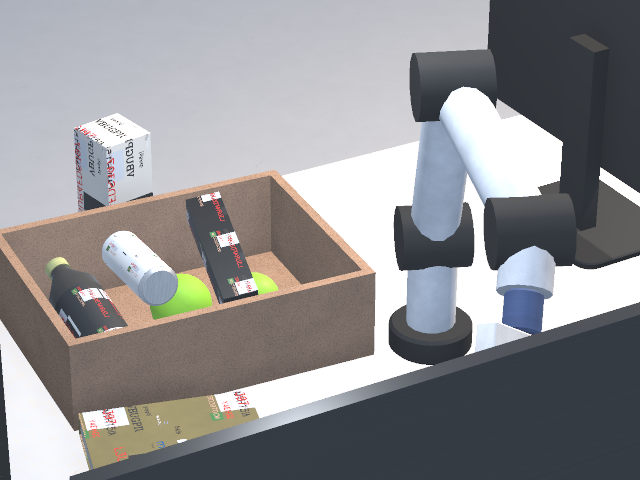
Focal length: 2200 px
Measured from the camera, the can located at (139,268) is 273 cm away.
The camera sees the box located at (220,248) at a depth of 277 cm.
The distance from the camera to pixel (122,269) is 276 cm.
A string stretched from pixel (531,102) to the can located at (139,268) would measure 68 cm.
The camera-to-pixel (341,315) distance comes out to 272 cm.
